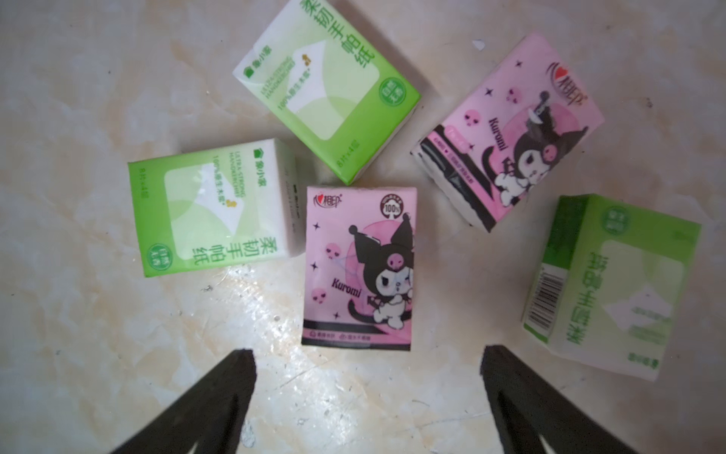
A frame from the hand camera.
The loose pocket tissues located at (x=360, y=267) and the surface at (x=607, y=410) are 16.6 cm apart.
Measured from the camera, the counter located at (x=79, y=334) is 15.0 cm away.
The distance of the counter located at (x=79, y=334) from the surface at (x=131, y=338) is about 3.2 cm.
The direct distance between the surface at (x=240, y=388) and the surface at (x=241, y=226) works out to 6.2 cm.
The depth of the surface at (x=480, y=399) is 14.7 cm.
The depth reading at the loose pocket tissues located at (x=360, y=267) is 11.9 cm.
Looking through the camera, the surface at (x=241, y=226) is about 11.9 cm away.
